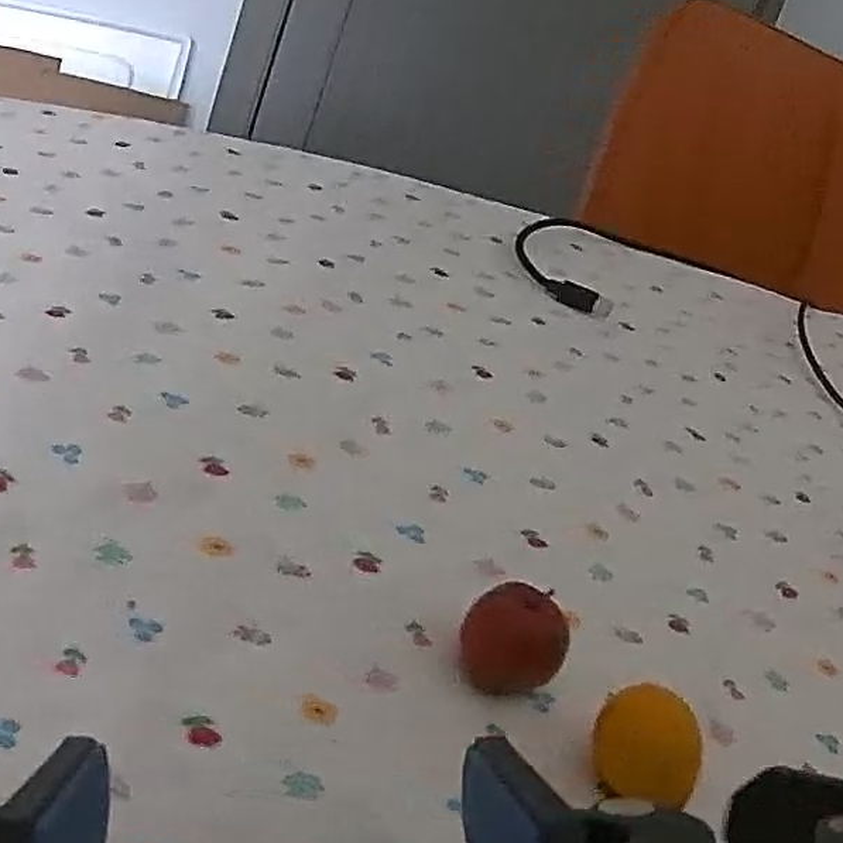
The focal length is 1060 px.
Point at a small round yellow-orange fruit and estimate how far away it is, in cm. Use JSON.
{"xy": [643, 730], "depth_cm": 20.7}
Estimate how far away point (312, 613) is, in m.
0.23
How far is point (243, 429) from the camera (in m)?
0.28
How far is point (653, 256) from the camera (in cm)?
54.5
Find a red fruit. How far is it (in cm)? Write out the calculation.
Location: (517, 629)
Edges: (513, 582), (513, 692)
Size in pixels = 692 − 582 = 110 px
Real size ≈ 2.4 cm
Depth = focal length × real size / size in pixels = 1060 × 2.4 / 110 = 23.1 cm
